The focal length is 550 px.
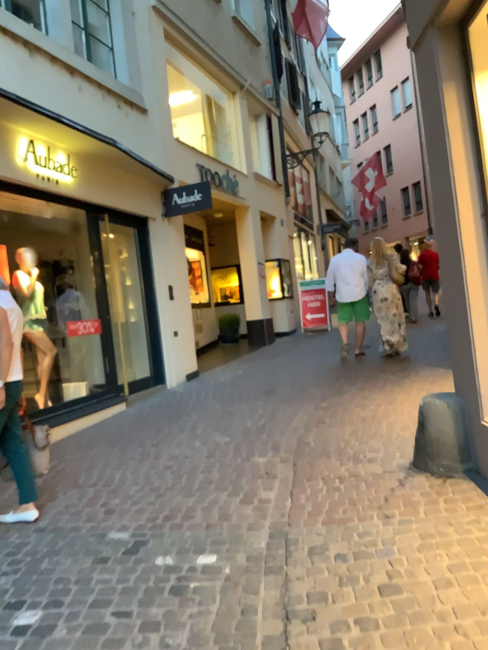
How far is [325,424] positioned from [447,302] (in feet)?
6.08

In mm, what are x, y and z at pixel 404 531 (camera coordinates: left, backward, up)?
(-804, -2725, -1062)

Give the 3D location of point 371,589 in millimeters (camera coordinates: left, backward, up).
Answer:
(-533, -2273, -1129)

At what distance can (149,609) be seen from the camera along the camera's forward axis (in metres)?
2.29

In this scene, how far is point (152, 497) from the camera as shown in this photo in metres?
3.52

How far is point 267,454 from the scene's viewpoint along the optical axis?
13.8ft

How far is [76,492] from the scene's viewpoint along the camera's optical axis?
12.2 ft

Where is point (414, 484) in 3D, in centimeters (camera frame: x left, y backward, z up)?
(-102, -325, -99)

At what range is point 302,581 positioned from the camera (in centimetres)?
240

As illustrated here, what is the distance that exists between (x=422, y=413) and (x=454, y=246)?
1067 mm

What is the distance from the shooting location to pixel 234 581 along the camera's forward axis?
2.46 meters

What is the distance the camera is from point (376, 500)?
3121 millimetres

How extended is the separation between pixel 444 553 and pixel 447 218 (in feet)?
6.00

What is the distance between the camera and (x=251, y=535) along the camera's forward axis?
2887mm

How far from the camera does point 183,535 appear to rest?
295 centimetres

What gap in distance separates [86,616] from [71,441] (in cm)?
288
